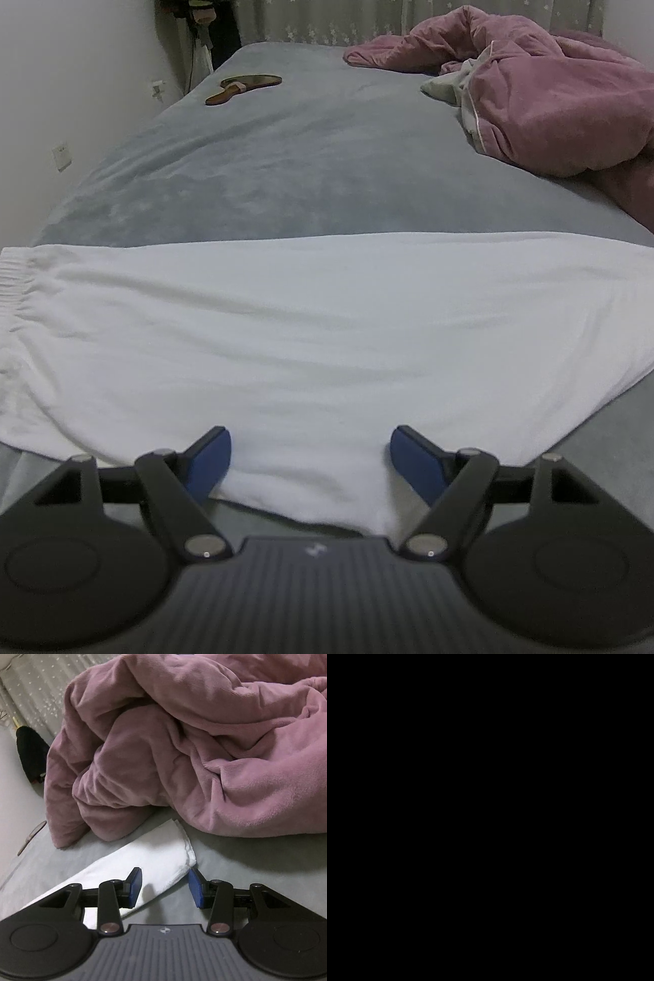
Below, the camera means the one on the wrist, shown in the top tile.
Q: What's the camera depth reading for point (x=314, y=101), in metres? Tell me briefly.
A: Depth: 0.532 m.
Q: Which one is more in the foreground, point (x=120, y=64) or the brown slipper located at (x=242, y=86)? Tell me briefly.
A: The brown slipper located at (x=242, y=86) is closest.
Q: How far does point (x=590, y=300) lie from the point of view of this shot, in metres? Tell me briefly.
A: 0.224 m from the camera.
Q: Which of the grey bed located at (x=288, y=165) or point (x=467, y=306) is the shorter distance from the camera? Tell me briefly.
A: That's point (x=467, y=306).
